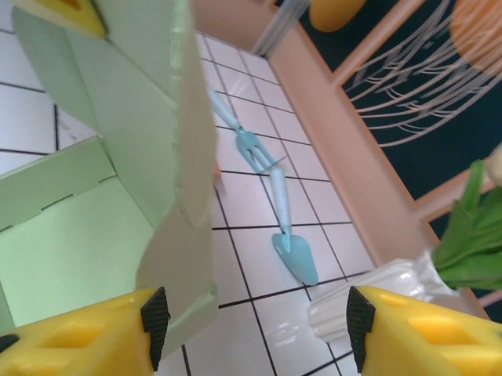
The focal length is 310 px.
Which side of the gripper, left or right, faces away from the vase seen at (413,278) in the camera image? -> Left.
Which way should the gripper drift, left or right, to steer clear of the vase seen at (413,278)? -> Left.
